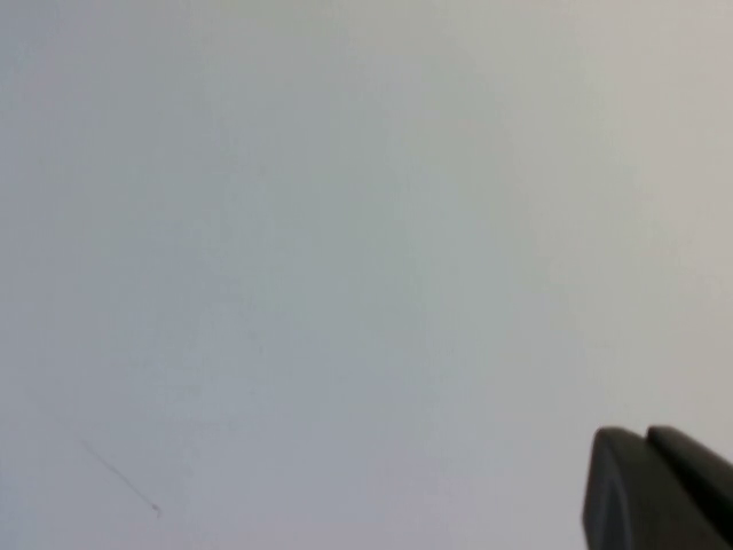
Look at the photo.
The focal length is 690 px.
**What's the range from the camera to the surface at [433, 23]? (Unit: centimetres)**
Around 38.9 centimeters.

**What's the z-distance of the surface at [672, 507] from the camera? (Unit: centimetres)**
Around 8.8 centimeters.

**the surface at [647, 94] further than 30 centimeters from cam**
Yes.

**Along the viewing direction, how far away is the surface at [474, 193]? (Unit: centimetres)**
Around 39.4 centimeters.

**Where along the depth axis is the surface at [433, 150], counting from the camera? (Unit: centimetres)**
Around 39.3 centimeters.

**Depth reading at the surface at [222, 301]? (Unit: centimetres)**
Around 40.1 centimeters.

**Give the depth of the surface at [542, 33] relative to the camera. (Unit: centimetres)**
Around 38.7 centimeters.

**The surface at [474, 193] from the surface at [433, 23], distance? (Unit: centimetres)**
Around 9.7 centimeters.

